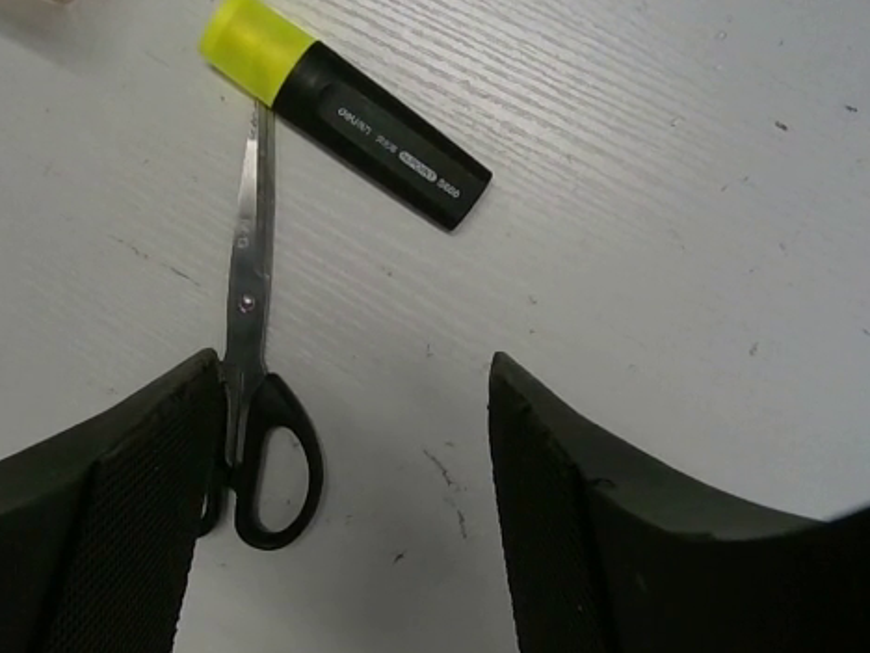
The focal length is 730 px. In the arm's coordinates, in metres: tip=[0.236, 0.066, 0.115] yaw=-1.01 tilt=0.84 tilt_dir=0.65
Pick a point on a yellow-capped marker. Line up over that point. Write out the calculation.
Yellow-capped marker: at (346, 136)
Going straight down, the gripper lands at: (395, 317)
Offset right in the image ≈ -0.017 m
Offset up in the image ≈ 0.060 m
Image right, in the arm's axes = (cos(yaw), sin(yaw)) = (cos(-1.01), sin(-1.01)) = (0.532, -0.847)
Image up, in the arm's axes = (-sin(yaw), cos(yaw)) = (0.847, 0.532)
Move = offset right * image right + offset up * image up = -0.017 * (0.532, -0.847) + 0.060 * (0.847, 0.532) = (0.042, 0.046) m
Goal = tip + move = (0.236, 0.066) + (0.042, 0.046) = (0.278, 0.112) m
Distance to move = sqrt(0.042^2 + 0.046^2) = 0.062 m
Lined up before moving (within 0.02 m)? 0.062 >= 0.02, so no
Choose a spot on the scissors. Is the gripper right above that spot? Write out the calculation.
Scissors: at (255, 387)
Going straight down, the gripper lands at: (395, 317)
Offset right in the image ≈ -0.049 m
Offset up in the image ≈ -0.026 m
Image right, in the arm's axes = (cos(yaw), sin(yaw)) = (cos(-1.01), sin(-1.01)) = (0.532, -0.847)
Image up, in the arm's axes = (-sin(yaw), cos(yaw)) = (0.847, 0.532)
Move = offset right * image right + offset up * image up = -0.049 * (0.532, -0.847) + (-0.026) * (0.847, 0.532) = (-0.048, 0.028) m
Goal = tip + move = (0.236, 0.066) + (-0.048, 0.028) = (0.188, 0.094) m
Distance to move = sqrt((-0.048)^2 + 0.028^2) = 0.056 m
Lined up (within 0.02 m)? 0.056 >= 0.02, so no
